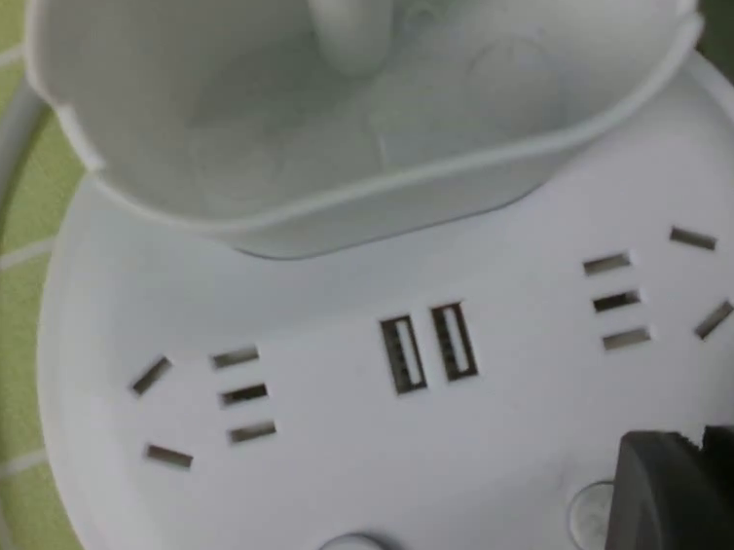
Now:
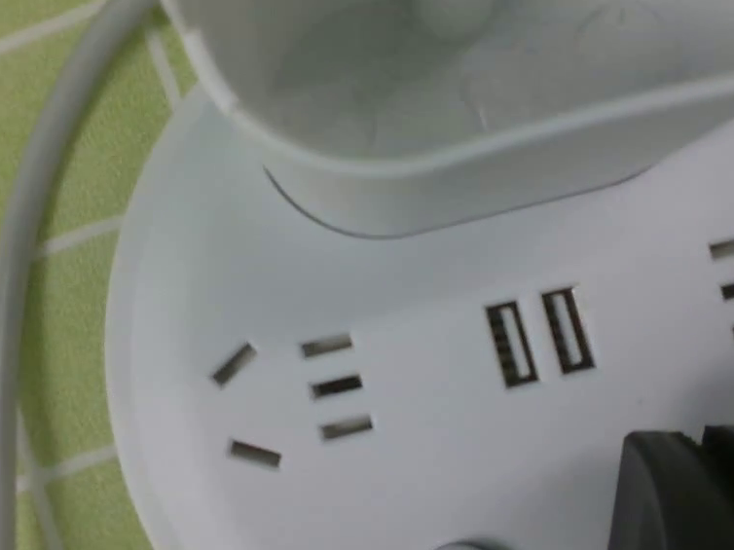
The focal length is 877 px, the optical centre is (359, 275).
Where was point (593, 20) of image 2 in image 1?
[480, 57]
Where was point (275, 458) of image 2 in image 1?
[188, 460]
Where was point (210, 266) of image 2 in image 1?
[130, 284]
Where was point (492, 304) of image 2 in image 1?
[386, 318]
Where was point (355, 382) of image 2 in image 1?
[261, 390]
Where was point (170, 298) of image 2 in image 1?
[94, 314]
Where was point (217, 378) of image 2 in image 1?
[136, 388]
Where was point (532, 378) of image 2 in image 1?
[422, 385]
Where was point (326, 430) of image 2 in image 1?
[234, 434]
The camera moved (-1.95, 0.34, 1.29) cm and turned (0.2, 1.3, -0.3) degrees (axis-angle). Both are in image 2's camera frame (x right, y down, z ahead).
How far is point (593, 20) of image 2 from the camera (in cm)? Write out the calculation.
Match in image 1: (480, 57)
Lens distortion: small
Without the rotation = (480, 57) rotated by (-0.2, -1.3, 0.3) degrees = (461, 61)
Shift in x = 461 - 593 = -132 px
Pixels from centre = 461 - 359 = 102 px
Depth = (focal length * move right - pixels from centre * move ahead) / shift = (877 * (-1.95) - 102 * 1.29) / (-132) = (-1710.15 - 131.58) / (-132) = -1841.73 / (-132) = 14.0 cm
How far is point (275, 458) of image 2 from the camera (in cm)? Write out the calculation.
Match in image 1: (188, 460)
Lens distortion: small
Without the rotation = (188, 460) rotated by (-0.2, -1.3, 0.3) degrees = (166, 463)
Shift in x = 166 - 275 = -109 px
Pixels from centre = 166 - 359 = -193 px
Depth = (focal length * move right - pixels from centre * move ahead) / shift = (877 * (-1.95) - (-193) * 1.29) / (-109) = (-1710.15 - (-248.97)) / (-109) = -1461.18 / (-109) = 13.4 cm
